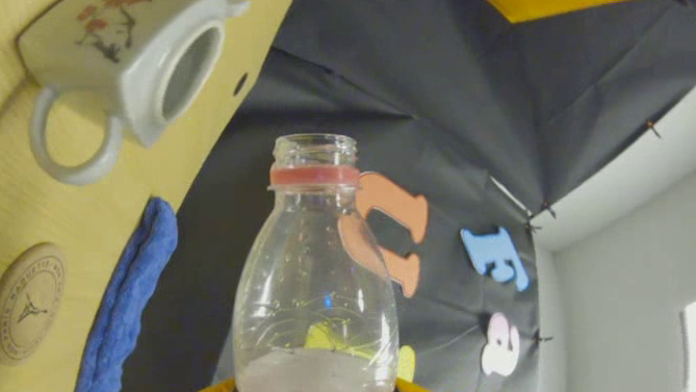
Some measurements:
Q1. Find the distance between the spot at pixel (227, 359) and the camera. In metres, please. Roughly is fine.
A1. It's about 0.53 metres away.

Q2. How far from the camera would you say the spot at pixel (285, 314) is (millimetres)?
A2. The camera is 96 millimetres from the spot at pixel (285, 314).

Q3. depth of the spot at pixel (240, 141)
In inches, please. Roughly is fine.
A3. About 29 inches.

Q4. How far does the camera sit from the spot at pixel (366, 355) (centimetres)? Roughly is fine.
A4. Depth: 10 centimetres.

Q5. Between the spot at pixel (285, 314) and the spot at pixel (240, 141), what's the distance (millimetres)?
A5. Close to 693 millimetres.

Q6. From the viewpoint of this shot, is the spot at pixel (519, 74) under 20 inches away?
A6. Nope.

